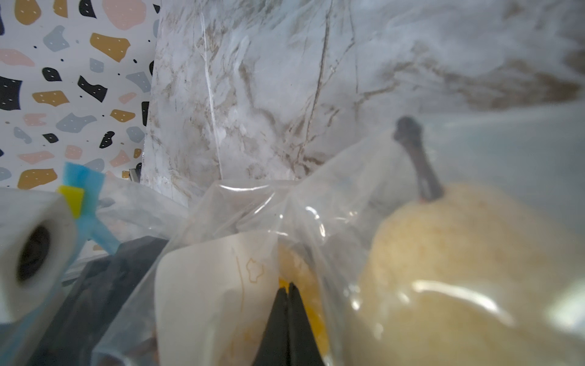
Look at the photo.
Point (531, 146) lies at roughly 7.1 cm from the camera.
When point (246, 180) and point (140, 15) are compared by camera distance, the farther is point (140, 15).
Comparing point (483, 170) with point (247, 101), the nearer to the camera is point (483, 170).
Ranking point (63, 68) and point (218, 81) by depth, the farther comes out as point (63, 68).
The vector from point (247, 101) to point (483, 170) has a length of 16.0 cm.
